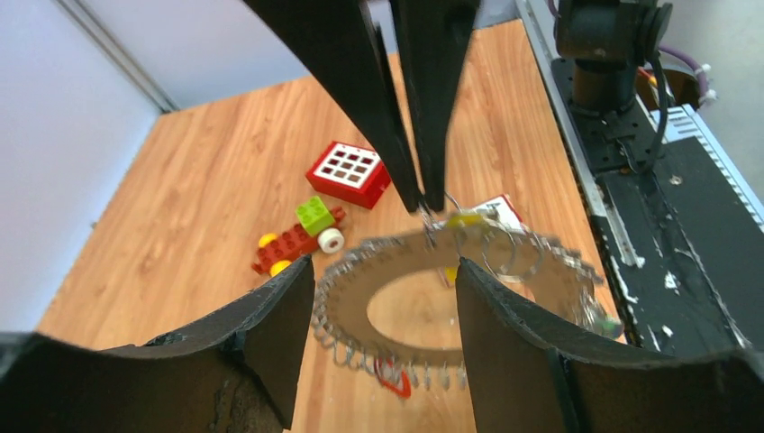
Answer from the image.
sideways alignment to the green brick: Left by 8.1cm.
the green brick depth along approach from fingertips: 19.0cm.
